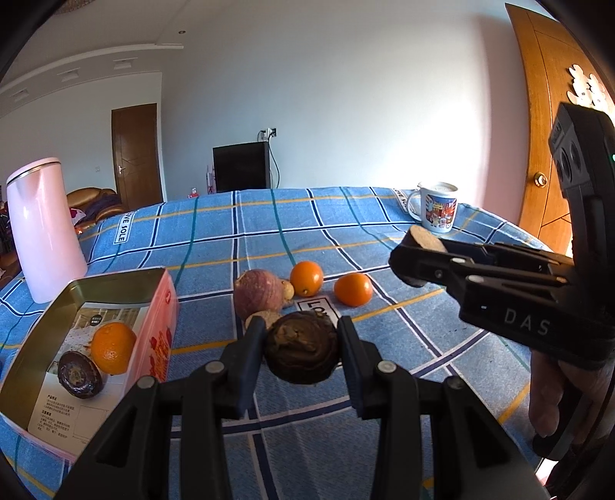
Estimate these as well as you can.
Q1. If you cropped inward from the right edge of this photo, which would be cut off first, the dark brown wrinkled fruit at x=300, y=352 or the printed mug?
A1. the printed mug

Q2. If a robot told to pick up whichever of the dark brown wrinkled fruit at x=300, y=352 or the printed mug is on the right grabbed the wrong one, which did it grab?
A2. the dark brown wrinkled fruit

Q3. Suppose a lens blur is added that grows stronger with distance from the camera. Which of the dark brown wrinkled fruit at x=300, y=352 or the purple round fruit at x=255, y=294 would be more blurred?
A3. the purple round fruit

